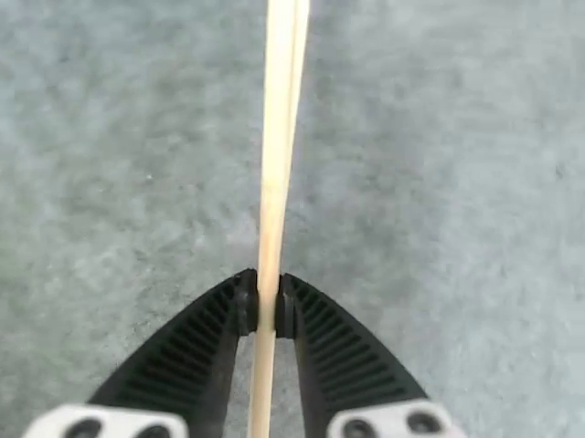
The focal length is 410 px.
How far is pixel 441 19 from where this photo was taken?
0.610ft

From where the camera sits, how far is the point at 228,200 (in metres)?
0.162

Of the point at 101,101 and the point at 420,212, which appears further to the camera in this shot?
the point at 420,212

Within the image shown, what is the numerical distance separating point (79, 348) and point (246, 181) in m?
0.087

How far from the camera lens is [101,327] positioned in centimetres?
15.3

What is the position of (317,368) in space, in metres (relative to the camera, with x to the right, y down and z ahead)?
(0.007, 0.034, 0.095)

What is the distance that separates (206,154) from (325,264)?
7.7 cm

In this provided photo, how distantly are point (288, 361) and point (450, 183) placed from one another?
12.2cm

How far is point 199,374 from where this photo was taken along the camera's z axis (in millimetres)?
92

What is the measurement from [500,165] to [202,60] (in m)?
0.172

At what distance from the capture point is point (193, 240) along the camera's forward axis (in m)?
0.160

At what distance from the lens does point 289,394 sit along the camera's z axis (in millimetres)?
205

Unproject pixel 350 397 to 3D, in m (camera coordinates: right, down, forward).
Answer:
(0.013, 0.037, 0.085)

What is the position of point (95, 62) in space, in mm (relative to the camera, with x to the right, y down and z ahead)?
(-60, -49, 130)

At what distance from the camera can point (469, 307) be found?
25.2 centimetres

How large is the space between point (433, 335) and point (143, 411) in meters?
0.201

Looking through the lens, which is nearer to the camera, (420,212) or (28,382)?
(28,382)

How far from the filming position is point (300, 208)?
0.586 ft

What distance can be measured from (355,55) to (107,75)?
0.096 metres

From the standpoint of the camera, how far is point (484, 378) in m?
0.280

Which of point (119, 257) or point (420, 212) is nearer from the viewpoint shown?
point (119, 257)
